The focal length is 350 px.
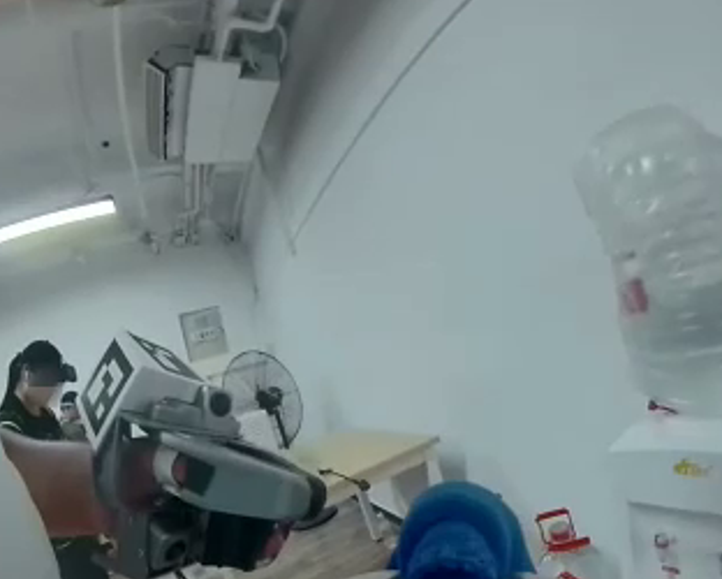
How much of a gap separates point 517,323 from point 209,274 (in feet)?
13.861

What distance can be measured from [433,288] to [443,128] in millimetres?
580

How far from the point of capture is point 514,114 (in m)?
0.958

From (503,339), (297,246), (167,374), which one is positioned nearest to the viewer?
(167,374)

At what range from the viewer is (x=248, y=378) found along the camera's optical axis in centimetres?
289.3

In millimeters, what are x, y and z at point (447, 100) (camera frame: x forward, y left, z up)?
(1210, -267, 674)

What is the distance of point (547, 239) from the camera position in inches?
34.63

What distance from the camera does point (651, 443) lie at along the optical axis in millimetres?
384

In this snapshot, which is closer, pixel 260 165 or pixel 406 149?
pixel 406 149

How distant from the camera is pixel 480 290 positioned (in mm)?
1122

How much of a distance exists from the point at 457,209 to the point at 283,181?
2.080 metres

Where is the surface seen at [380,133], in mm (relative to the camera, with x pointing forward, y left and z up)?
(1612, -65, 699)

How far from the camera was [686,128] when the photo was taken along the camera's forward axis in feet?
1.277

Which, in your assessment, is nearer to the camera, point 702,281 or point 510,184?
point 702,281

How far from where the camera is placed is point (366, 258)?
181.8 cm

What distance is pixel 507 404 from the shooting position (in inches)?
40.43

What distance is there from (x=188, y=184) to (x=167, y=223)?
850mm

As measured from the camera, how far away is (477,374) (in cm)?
115.2

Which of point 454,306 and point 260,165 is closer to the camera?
point 454,306

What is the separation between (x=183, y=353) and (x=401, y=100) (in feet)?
12.317

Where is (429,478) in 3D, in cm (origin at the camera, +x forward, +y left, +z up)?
(117.8, -23.5, -70.9)

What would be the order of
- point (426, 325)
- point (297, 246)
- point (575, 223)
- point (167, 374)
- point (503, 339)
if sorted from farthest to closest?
1. point (297, 246)
2. point (426, 325)
3. point (503, 339)
4. point (575, 223)
5. point (167, 374)

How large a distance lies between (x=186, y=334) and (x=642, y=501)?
4.589m
